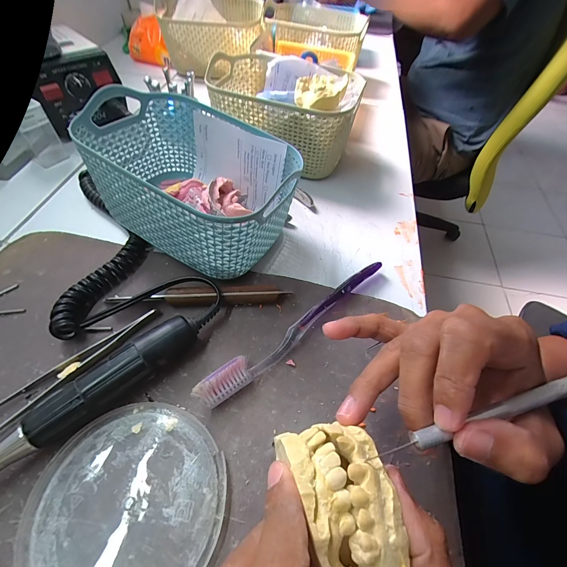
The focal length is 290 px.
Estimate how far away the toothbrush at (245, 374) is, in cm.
23.2
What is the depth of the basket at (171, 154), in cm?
26.5
